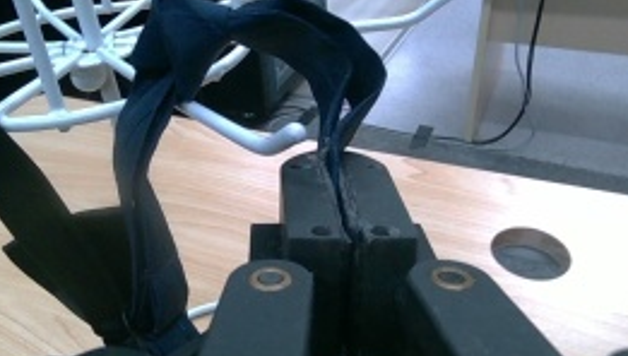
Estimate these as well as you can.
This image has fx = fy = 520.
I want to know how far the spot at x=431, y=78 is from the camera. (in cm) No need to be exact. 195 cm
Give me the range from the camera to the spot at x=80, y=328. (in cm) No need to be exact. 32 cm
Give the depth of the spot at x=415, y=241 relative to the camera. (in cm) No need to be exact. 8 cm
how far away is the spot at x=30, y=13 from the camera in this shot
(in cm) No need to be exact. 11 cm
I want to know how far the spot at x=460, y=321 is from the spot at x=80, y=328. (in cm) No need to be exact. 31 cm
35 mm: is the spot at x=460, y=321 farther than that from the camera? Yes
